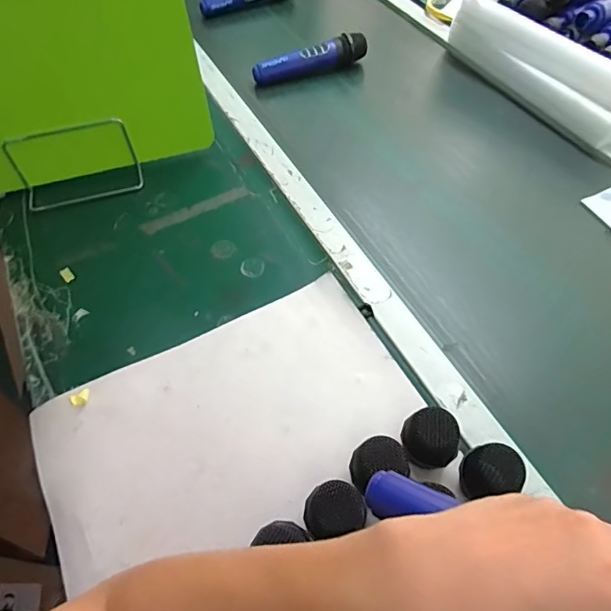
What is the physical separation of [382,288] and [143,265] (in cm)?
28.5

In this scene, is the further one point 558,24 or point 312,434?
point 558,24

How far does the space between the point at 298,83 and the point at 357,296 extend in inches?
18.15

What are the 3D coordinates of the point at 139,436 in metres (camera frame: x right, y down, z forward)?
(-0.157, 0.124, 0.436)

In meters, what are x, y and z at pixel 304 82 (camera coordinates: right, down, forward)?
(-0.002, -0.383, 0.781)

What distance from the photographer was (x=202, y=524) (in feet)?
1.30

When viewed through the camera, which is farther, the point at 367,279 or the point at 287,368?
the point at 367,279

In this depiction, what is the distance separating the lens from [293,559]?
0.829ft

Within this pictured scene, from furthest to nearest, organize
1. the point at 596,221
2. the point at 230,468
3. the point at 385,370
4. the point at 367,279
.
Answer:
the point at 596,221, the point at 367,279, the point at 385,370, the point at 230,468

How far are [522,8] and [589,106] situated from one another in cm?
22.1

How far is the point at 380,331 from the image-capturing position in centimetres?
49.2

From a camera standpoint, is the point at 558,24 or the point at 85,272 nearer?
the point at 85,272

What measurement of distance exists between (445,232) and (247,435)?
1.159ft

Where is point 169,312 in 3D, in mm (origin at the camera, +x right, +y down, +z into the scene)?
(-152, 7, 514)

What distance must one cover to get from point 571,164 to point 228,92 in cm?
53.8

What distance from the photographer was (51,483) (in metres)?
0.41

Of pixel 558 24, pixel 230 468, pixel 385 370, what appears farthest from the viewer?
pixel 558 24

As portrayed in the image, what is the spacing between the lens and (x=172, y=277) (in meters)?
0.54

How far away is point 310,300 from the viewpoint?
511mm

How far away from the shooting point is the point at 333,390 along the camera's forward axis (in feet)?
1.49

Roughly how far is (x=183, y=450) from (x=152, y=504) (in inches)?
1.99

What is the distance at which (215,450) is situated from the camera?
1.408ft

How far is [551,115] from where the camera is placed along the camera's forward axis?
716mm
